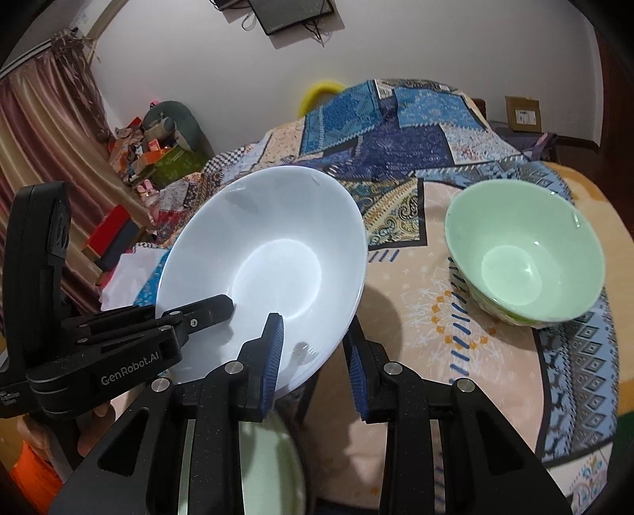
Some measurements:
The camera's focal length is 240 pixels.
<question>Judging by depth only, is the spot at (454,343) nearer to the viewer than the spot at (182,134)? Reply YES or NO.</question>
<answer>YES</answer>
<question>Could you estimate how far the spot at (347,441) is from the camera?</question>
<answer>The camera is 12.7 centimeters from the spot at (347,441).</answer>
<question>How much further away from here is the spot at (394,70) than the spot at (155,445)?</question>
<answer>95.6 centimeters farther.</answer>
<question>what is distance of the spot at (215,84) to the camera</question>
<answer>It's 119.9 centimeters away.</answer>
